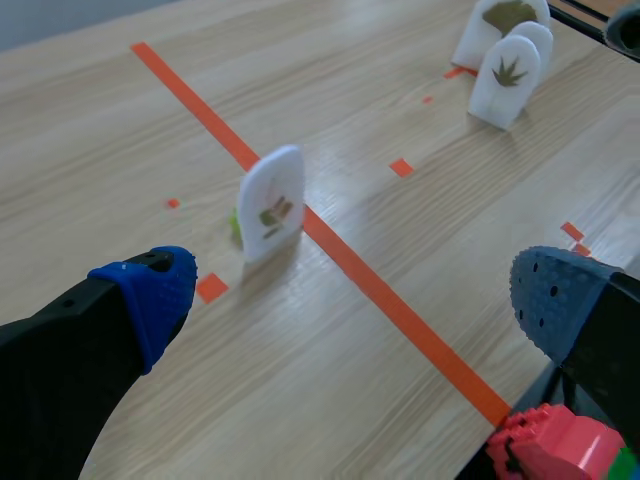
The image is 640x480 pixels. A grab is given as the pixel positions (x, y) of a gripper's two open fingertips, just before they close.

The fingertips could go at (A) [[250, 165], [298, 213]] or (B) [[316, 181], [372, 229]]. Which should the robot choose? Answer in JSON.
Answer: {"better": "A", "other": "misses"}

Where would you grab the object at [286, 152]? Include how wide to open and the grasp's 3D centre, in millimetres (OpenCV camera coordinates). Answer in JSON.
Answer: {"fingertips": [[228, 219], [310, 167]], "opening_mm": 74, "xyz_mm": [-36, -39, 276]}

